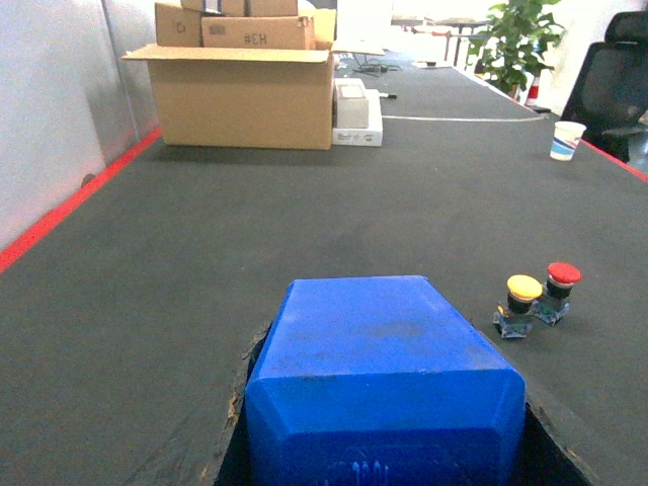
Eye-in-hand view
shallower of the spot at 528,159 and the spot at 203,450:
the spot at 203,450
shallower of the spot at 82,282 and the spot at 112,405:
the spot at 112,405
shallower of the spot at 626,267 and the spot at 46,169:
the spot at 626,267
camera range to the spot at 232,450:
6 centimeters
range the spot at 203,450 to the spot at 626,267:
80 centimeters
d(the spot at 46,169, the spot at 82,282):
33 centimeters
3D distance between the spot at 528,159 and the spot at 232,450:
121 centimeters
